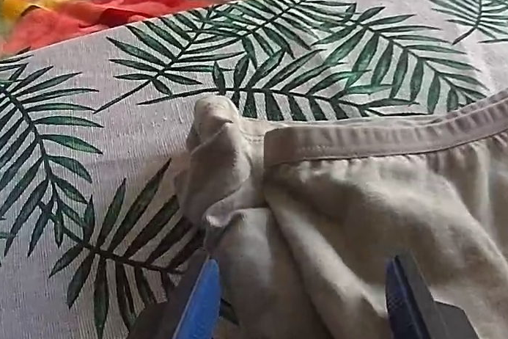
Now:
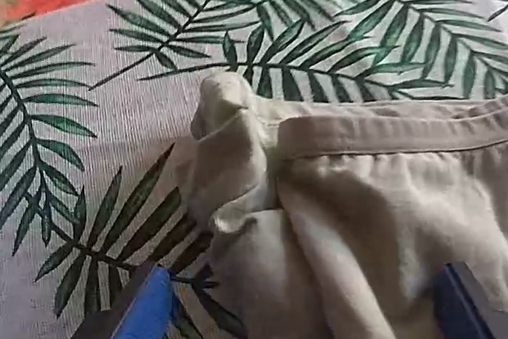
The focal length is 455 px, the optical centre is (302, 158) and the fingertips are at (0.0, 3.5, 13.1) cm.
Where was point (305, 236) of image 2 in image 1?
[289, 231]
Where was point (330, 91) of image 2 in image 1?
[308, 111]
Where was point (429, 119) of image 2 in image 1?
[398, 127]
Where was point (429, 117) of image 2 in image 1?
[397, 126]
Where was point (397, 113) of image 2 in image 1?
[368, 124]
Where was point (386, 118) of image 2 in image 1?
[359, 127]
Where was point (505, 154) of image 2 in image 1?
[467, 154]
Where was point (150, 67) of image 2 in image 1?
[148, 93]
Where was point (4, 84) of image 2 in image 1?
[15, 108]
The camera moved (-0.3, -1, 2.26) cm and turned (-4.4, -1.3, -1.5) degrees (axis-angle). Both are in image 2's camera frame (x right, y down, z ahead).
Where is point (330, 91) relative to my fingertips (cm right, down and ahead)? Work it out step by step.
Same point in image 1: (308, 111)
Lens distortion: small
Corrected for the turn = (308, 111) rotated by (4.4, 1.3, 1.5) degrees = (320, 76)
Disparity in y = 76 - 91 = -15 px
Pixels from centre = 76 - 158 = -82 px
Depth = (focal length * move down - pixels from centre * move ahead) / disparity = (455 * (-1) - (-82) * 2.26) / (-15) = (-455 - (-185.32)) / (-15) = -269.68 / (-15) = 18.0 cm
Right of the camera = (x - centre x) * depth / focal length = (330 - 302) * 18.0 / 455 = 1.1 cm
Down from the camera = (y - centre y) * depth / focal length = (91 - 158) * 18.0 / 455 = -2.7 cm
Offset = (right, down, depth) - fingertips = (1.1, -2.7, 18.0) - (0.0, 3.5, 13.1) = (1.1, -6.2, 4.9) cm
Would closing now pinch that exact spot? no
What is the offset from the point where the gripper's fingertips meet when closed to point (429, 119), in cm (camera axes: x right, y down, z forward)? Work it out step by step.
Same point in image 1: (398, 127)
Lens distortion: too large to triangulate
Depth by eye ~ 14.2 cm
Right of the camera ~ 4.1 cm
Down from the camera ~ -1.3 cm
Offset = (right, down, depth) - fingertips = (4.1, -1.3, 14.2) - (0.0, 3.5, 13.1) = (4.1, -4.8, 1.1) cm
Would closing now pinch that exact spot? no
